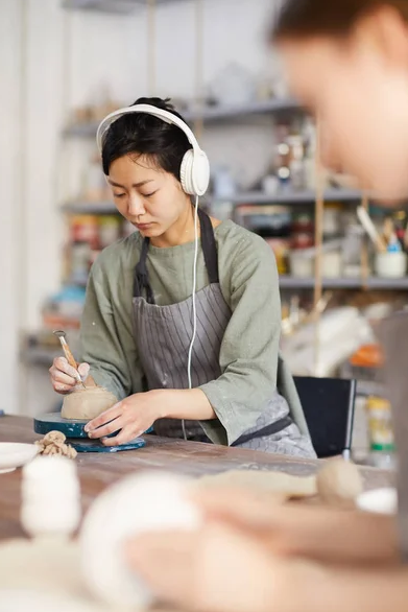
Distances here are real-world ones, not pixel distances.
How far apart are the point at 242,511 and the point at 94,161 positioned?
4518mm

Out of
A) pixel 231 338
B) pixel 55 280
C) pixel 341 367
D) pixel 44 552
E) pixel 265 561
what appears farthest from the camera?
pixel 55 280

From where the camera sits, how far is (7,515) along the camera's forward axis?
141cm

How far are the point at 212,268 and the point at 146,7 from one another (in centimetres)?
335

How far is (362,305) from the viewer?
14.2 ft

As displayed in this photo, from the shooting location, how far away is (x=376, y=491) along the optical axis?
142 centimetres

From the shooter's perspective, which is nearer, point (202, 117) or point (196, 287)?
point (196, 287)

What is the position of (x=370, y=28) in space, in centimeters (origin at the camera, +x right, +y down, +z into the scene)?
(13, -22, 76)

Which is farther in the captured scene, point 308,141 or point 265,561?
point 308,141

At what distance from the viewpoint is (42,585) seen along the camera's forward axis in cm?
97

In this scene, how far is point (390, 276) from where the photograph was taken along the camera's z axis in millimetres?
4005

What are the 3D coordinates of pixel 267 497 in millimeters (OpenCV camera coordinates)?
(91, 273, 1344)

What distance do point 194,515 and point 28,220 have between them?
4507mm

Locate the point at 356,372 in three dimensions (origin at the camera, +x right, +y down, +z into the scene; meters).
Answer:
(0.65, 0.28, 4.01)

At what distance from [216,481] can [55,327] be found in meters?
3.71

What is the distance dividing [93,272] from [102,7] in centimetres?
324

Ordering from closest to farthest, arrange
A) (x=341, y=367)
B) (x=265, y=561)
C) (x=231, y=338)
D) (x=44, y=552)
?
(x=265, y=561)
(x=44, y=552)
(x=231, y=338)
(x=341, y=367)

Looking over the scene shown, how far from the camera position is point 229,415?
2.07 meters

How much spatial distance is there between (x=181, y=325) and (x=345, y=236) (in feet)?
7.13

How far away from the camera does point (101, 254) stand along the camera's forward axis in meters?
2.40

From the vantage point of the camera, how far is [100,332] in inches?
94.1

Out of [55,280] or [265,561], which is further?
[55,280]

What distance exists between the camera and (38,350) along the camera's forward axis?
509 cm
